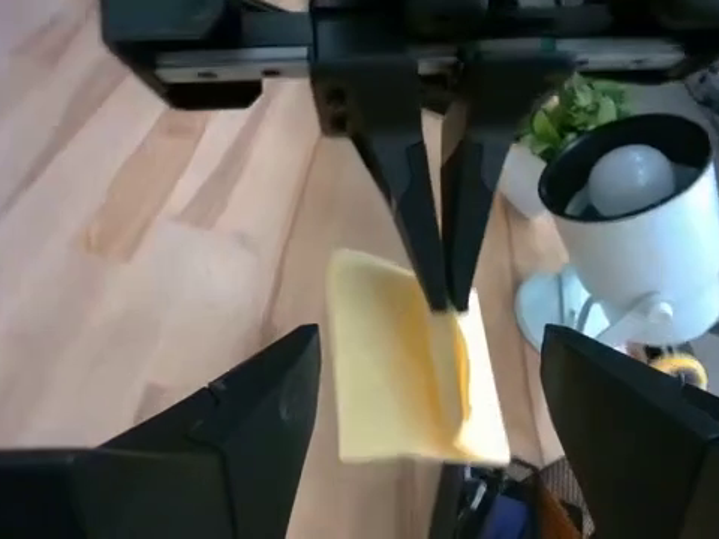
Estimate the camera's range to pixel x=171, y=77.
A. 6.1 in B. 2.9 in C. 0.7 in D. 1.4 in

A.

How far does the camera sit from pixel x=710, y=105?
A. 491.2 in B. 130.9 in C. 203.4 in D. 316.1 in

B.

Which object lies further away from the lens, pixel x=343, y=466 or pixel x=132, y=235?
A. pixel x=343, y=466 B. pixel x=132, y=235

B.

Which is the more faraway one, pixel x=400, y=183 or pixel x=171, y=300?
A. pixel x=400, y=183 B. pixel x=171, y=300

B.

